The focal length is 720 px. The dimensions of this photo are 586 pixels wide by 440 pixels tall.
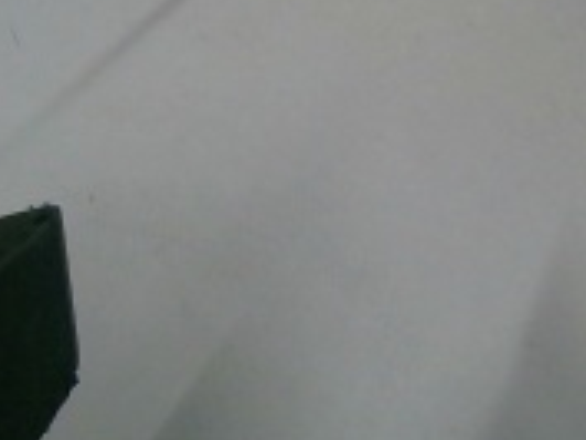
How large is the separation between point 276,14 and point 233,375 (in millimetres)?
95

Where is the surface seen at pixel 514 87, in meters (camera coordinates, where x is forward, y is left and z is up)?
(0.173, -0.055, 0.033)

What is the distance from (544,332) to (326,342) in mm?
43

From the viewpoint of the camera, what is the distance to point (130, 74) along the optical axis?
0.166m

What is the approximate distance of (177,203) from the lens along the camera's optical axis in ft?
0.481

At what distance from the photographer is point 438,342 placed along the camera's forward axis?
134 mm

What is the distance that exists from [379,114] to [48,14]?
0.082m

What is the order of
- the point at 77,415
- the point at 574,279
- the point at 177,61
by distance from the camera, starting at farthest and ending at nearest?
the point at 177,61
the point at 574,279
the point at 77,415

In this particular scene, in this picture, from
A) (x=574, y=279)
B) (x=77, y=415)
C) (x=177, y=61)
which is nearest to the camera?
(x=77, y=415)

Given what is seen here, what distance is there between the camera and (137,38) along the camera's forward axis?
0.172 meters

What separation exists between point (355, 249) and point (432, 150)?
0.107 feet

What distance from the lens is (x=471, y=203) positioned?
153mm

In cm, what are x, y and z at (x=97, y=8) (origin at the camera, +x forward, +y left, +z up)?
(17.7, 4.7, 5.2)

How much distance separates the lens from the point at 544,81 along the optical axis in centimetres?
17.6

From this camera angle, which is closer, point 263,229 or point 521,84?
point 263,229

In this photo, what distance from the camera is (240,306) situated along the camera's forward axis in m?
0.135

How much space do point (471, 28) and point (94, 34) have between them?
9.5cm

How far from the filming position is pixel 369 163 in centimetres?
15.6

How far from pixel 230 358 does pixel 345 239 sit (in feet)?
0.110

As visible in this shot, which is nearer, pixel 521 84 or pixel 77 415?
pixel 77 415

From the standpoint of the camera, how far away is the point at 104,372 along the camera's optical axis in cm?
12.6

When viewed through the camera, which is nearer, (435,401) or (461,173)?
(435,401)

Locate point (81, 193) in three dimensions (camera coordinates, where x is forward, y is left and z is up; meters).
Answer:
(0.146, 0.041, 0.005)
